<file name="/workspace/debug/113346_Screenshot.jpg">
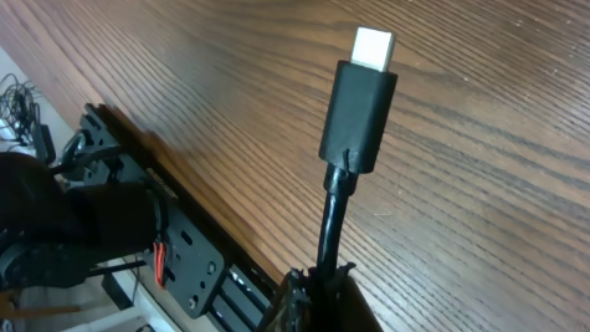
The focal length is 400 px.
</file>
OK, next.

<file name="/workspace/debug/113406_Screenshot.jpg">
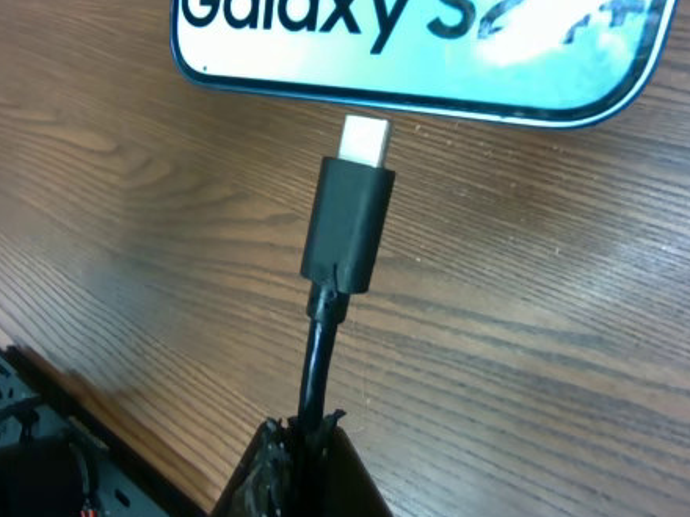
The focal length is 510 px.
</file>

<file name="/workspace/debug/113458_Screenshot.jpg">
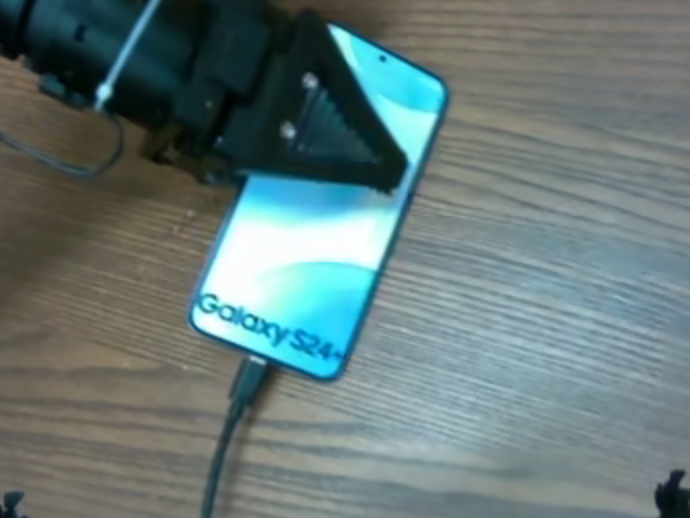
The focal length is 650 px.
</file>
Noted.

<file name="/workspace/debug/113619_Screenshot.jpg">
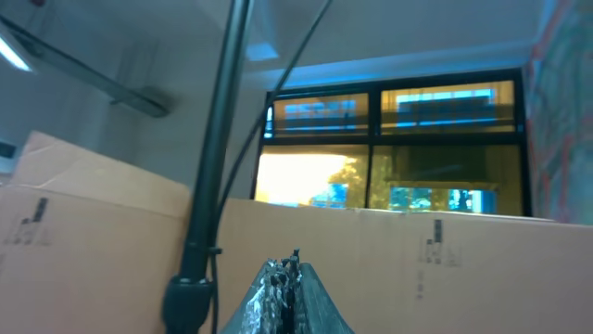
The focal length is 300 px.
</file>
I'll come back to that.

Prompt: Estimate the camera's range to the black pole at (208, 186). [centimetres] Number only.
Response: 21.4

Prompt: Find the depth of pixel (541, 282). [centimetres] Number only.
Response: 74.9

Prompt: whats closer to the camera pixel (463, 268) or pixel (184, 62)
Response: pixel (463, 268)

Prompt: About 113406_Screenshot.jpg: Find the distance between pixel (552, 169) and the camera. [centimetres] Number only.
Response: 25.1

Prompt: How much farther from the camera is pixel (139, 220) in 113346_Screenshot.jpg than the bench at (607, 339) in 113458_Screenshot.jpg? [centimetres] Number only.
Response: 5.0

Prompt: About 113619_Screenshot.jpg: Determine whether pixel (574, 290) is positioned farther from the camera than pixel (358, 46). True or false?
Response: False.

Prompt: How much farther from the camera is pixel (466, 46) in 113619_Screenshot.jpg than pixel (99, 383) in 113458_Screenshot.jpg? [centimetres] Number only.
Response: 197.0

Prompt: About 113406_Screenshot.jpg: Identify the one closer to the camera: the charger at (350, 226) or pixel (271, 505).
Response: pixel (271, 505)

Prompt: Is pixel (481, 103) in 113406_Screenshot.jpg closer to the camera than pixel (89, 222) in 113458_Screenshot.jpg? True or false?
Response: True.

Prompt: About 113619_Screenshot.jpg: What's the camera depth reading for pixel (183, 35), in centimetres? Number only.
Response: 343.4

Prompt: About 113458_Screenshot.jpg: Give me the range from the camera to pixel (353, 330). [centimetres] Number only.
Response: 30.3

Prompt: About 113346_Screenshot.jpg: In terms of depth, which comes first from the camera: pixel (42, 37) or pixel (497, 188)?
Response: pixel (497, 188)

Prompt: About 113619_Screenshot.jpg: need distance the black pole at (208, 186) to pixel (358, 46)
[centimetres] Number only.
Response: 270.7

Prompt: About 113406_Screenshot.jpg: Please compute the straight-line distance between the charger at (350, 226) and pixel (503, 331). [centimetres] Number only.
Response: 19.0

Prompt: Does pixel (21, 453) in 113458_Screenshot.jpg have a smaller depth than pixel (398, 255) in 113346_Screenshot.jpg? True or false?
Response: False.

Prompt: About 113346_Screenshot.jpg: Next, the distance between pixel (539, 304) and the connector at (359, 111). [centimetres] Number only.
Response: 20.6

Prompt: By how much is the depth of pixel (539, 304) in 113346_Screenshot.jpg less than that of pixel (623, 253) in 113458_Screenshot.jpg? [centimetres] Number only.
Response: 7.5

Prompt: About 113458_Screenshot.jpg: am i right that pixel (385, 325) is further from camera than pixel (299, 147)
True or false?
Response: True.

